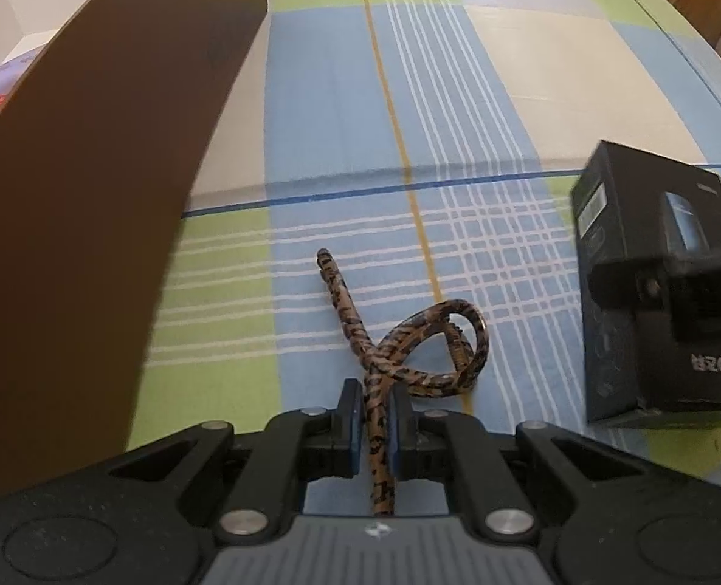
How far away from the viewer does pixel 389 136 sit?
8.87 inches

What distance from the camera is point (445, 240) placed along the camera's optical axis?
20.1cm

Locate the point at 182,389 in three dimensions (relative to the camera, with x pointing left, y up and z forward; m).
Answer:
(0.071, -0.038, 0.167)

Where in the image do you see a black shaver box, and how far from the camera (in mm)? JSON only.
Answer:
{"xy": [648, 366], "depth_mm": 134}

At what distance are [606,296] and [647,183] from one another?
67mm

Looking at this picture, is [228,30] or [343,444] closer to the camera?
[343,444]

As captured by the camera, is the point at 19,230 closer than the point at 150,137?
Yes

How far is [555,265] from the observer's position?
197 millimetres

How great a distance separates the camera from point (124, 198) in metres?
0.142

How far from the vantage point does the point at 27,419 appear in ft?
0.308

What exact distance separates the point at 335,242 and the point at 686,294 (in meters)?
0.141

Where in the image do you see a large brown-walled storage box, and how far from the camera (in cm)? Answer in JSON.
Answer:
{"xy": [100, 150], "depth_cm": 12.1}

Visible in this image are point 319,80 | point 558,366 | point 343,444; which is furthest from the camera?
point 319,80

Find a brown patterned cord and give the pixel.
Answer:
[417,344]

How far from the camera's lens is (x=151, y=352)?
0.568ft

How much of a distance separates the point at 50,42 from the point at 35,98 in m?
0.017

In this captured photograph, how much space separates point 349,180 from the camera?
8.37 inches

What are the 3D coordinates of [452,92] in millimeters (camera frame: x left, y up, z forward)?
(-53, 117, 243)

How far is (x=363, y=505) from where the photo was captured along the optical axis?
0.490 feet

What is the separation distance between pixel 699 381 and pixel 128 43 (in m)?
0.233
